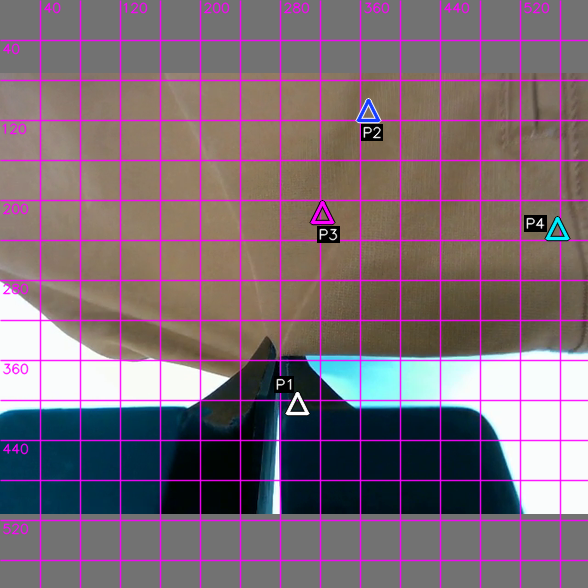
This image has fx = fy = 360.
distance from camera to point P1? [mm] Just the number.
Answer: 79
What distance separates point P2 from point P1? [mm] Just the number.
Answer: 118
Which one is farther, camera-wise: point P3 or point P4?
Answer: point P3
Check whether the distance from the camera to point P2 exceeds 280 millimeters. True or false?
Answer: false
